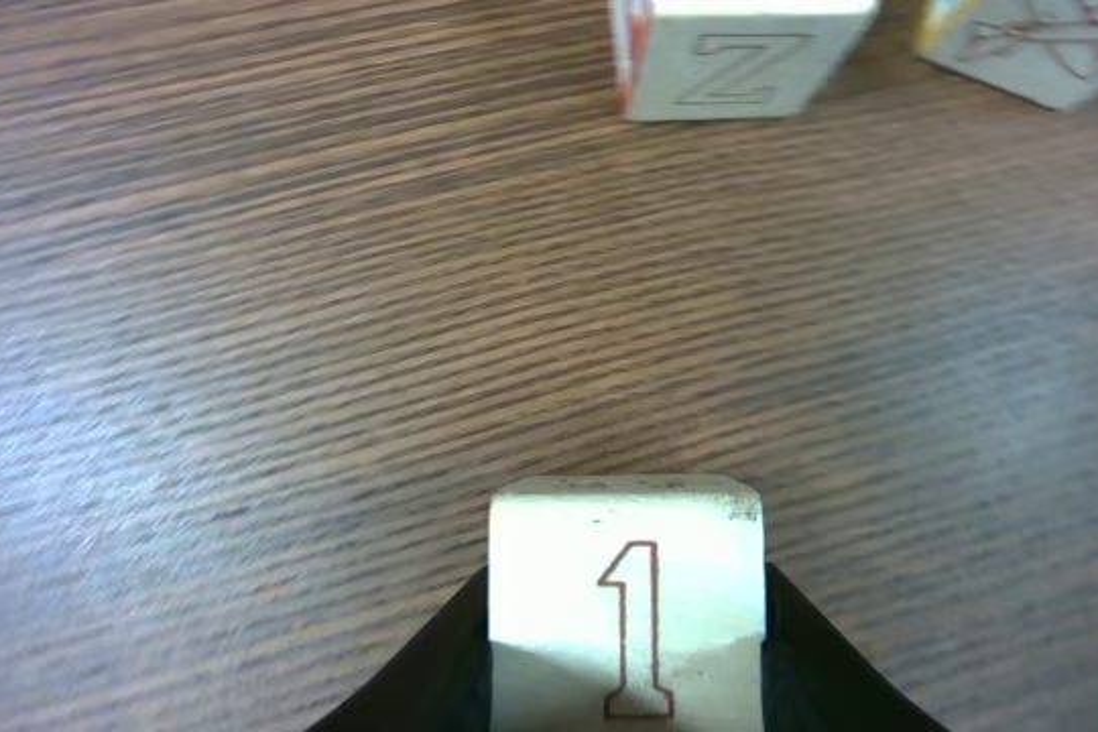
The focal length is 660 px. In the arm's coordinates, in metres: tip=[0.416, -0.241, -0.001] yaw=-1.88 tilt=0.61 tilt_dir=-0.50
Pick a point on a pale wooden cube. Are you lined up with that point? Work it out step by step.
Pale wooden cube: pixel (1050, 49)
Going straight down, the gripper lands at: (628, 601)
Error right in the picture ≈ 0.068 m
Error up in the picture ≈ 0.088 m
Picture right, in the arm's axes = (cos(yaw), sin(yaw)) = (cos(-1.88), sin(-1.88)) = (-0.304, -0.953)
Picture up, in the arm's axes = (-sin(yaw), cos(yaw)) = (0.953, -0.304)
Move = error right · picture right + error up · picture up = 0.068 · (-0.304, -0.953) + 0.088 · (0.953, -0.304) = (0.063, -0.092) m
Target = tip + move = (0.416, -0.241) + (0.063, -0.092) = (0.479, -0.333) m
Length of the move = √(0.063² + (-0.092)²) = 0.112 m
Lined up (within 0.02 m)? 0.112 ≥ 0.02, so no
